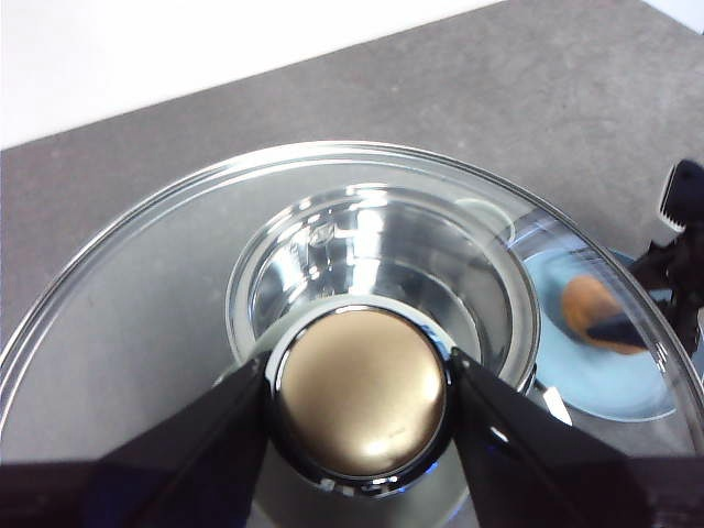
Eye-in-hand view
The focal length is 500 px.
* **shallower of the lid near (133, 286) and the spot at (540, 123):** the lid near (133, 286)
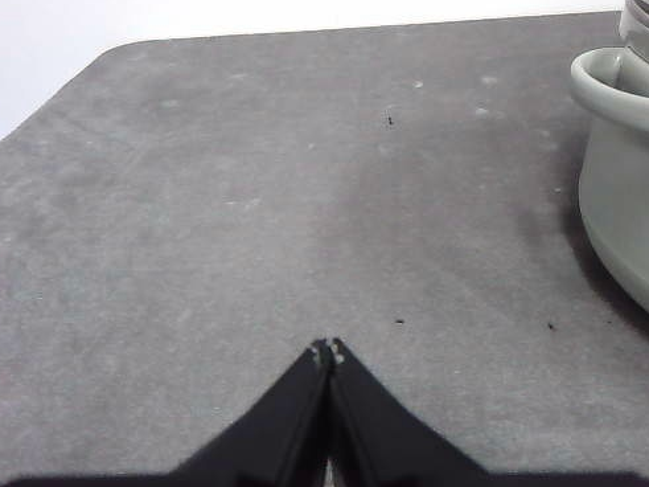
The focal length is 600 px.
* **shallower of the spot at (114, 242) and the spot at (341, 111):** the spot at (114, 242)
